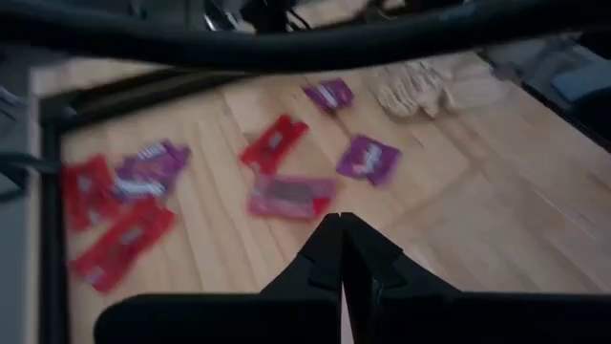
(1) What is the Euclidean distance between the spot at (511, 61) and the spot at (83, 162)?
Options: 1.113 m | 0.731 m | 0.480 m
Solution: 0.731 m
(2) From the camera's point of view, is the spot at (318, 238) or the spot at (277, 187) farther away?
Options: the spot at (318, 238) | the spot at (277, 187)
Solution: the spot at (277, 187)
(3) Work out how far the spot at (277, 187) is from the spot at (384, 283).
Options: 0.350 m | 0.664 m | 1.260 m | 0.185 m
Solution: 0.350 m
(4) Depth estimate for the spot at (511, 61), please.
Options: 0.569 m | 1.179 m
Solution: 0.569 m
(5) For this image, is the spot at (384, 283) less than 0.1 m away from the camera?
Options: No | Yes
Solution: Yes
